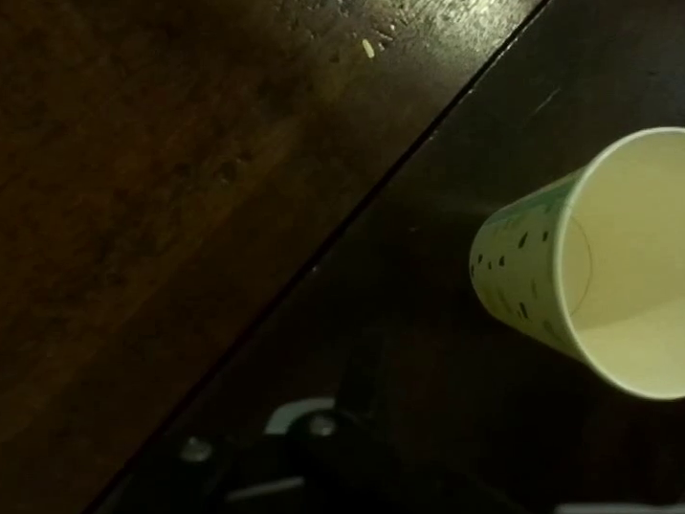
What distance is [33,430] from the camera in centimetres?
29.4

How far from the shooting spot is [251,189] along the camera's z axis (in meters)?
0.31

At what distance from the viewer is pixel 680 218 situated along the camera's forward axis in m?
0.26

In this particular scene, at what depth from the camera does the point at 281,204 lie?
31.2 cm

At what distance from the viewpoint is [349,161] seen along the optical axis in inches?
12.47

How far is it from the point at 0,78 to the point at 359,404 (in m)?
0.24

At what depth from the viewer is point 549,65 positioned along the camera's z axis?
334mm

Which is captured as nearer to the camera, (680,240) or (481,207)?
(680,240)

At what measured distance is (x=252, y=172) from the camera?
31.2cm

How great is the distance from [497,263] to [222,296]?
11.6 centimetres

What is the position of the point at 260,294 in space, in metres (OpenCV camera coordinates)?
(-0.034, 0.016, 0.308)

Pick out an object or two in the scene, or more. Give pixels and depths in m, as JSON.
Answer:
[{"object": "coffee cup", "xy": [670, 257], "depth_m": 0.269}]

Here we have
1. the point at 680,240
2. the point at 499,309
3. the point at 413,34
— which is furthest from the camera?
the point at 413,34

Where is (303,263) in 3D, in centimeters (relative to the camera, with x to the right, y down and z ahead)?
(-1.6, 0.3, 31.1)

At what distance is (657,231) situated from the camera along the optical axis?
0.27 m

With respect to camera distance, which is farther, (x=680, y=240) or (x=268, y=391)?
(x=268, y=391)

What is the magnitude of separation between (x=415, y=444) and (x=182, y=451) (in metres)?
0.22

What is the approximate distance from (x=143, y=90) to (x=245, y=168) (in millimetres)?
52
